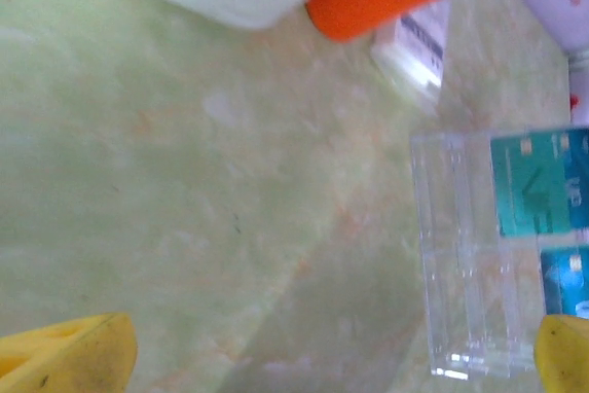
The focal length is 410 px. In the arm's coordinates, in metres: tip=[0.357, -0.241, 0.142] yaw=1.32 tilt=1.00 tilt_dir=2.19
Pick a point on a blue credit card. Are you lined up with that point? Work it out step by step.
Blue credit card: pixel (547, 170)
Where the gripper would land if it went straight down: (137, 282)
Error right in the picture ~ 0.291 m
Error up in the picture ~ 0.087 m
Picture right, in the arm's axes = (cos(yaw), sin(yaw)) = (cos(1.32), sin(1.32)) = (0.248, 0.969)
Picture up, in the arm's axes = (-sin(yaw), cos(yaw)) = (-0.969, 0.248)
Move = error right * picture right + error up * picture up = 0.291 * (0.248, 0.969) + 0.087 * (-0.969, 0.248) = (-0.012, 0.304) m
Goal = tip + move = (0.357, -0.241) + (-0.012, 0.304) = (0.345, 0.063) m
Length of the move = sqrt((-0.012)**2 + 0.304**2) = 0.304 m
Lined up (within 0.02 m)? 0.304 >= 0.02, so no
